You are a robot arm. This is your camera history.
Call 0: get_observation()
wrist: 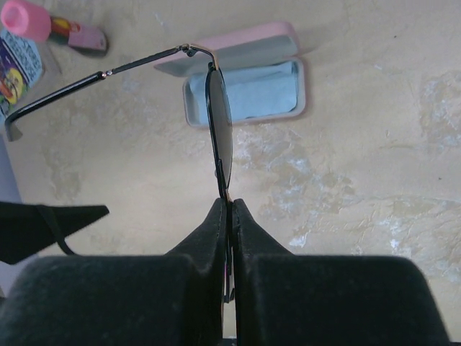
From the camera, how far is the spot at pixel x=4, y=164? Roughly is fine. about 23 inches
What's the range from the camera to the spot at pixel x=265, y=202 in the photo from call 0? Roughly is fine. about 15 inches
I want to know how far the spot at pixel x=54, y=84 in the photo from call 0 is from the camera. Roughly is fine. about 20 inches
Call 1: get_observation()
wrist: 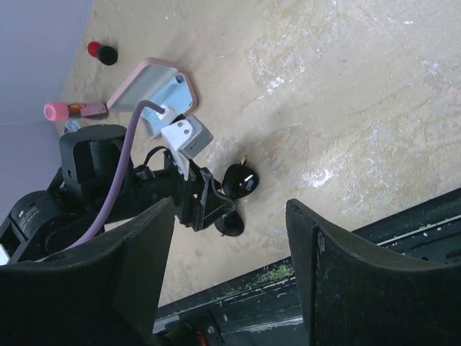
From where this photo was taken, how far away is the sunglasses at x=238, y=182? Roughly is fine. about 17 inches
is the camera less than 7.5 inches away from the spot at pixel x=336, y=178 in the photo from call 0 no
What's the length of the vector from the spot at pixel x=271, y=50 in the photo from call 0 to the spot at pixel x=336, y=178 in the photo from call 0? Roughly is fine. about 7 inches
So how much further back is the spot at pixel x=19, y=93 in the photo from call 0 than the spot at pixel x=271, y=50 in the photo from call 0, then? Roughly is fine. about 8 inches
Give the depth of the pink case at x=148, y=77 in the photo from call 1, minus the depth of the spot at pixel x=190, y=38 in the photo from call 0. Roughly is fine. 4 inches
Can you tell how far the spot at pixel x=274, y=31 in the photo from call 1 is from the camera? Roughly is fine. about 15 inches
